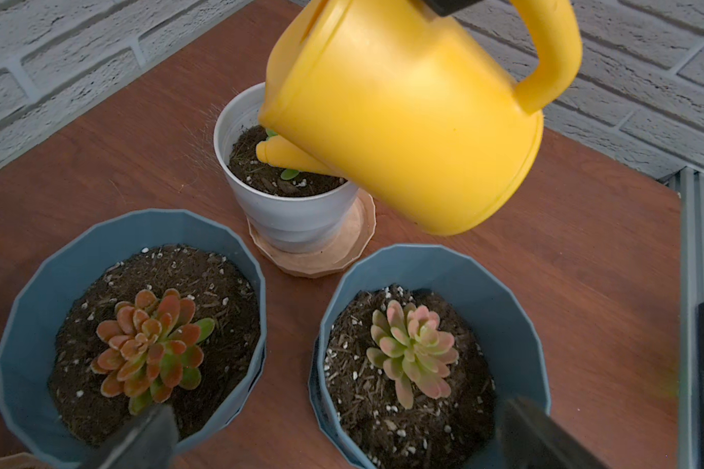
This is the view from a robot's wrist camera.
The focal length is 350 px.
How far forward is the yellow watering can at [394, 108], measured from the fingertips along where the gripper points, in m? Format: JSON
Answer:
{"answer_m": 0.084}
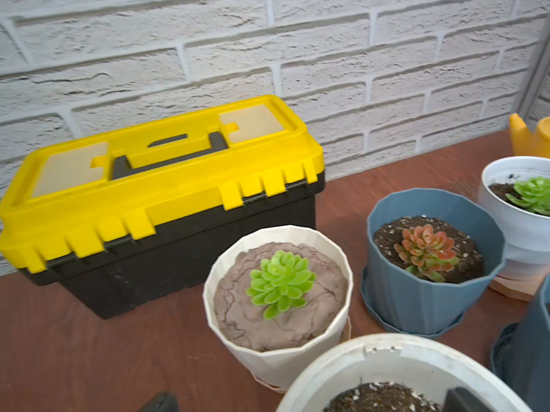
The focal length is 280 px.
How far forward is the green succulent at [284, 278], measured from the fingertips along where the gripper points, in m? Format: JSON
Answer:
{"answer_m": 0.162}
